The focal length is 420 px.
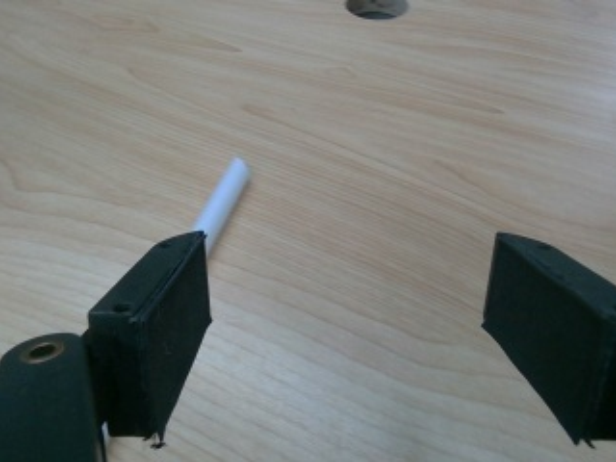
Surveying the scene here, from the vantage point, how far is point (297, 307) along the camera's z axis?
6.80 inches

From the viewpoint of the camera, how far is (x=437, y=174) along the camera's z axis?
0.213 m

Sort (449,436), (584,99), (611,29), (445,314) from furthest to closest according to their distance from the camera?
(611,29), (584,99), (445,314), (449,436)

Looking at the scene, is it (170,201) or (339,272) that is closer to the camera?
(339,272)

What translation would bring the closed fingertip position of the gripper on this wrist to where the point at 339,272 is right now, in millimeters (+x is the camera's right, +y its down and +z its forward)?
(4, 12, 69)

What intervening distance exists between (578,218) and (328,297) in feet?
0.408

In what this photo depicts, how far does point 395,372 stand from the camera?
0.513 ft

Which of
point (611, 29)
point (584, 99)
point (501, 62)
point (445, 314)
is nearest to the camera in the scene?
point (445, 314)

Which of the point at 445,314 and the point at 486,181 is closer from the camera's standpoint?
the point at 445,314

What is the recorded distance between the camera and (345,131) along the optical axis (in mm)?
233

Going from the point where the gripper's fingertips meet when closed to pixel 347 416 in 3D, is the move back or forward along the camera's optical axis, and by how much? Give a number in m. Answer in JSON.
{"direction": "forward", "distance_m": 0.036}

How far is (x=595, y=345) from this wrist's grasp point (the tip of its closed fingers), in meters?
0.060

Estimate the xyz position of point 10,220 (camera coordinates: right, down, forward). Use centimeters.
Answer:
(-14.5, -0.5, 20.4)

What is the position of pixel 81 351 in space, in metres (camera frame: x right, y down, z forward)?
(-0.034, 0.018, 0.064)

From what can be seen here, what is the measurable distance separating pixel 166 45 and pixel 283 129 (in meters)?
0.126

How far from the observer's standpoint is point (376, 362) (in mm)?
159

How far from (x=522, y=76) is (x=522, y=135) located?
0.189ft

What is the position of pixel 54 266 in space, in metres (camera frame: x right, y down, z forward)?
(-0.114, 0.016, 0.188)

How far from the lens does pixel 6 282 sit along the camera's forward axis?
0.602ft

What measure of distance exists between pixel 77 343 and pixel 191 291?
0.026m

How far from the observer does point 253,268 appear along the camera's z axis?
184 mm

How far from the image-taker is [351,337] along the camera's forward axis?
16.5 cm

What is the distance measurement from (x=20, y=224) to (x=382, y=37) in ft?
0.813

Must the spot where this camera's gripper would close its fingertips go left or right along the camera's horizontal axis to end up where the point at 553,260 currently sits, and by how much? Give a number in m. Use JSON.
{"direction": "right", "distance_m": 0.039}

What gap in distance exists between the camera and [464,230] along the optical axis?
0.632ft
